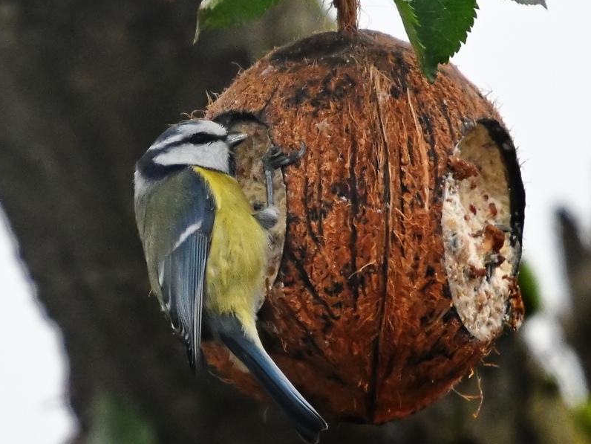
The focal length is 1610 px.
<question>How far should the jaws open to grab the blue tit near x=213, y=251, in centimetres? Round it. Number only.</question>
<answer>4</answer>
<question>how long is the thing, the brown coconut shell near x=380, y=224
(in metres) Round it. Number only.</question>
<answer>0.11</answer>
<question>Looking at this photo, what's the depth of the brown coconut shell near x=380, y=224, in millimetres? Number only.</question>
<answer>454</answer>
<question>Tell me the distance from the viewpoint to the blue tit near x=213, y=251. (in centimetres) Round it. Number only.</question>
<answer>51</answer>
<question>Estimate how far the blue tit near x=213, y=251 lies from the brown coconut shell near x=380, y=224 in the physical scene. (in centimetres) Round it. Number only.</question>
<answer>8</answer>
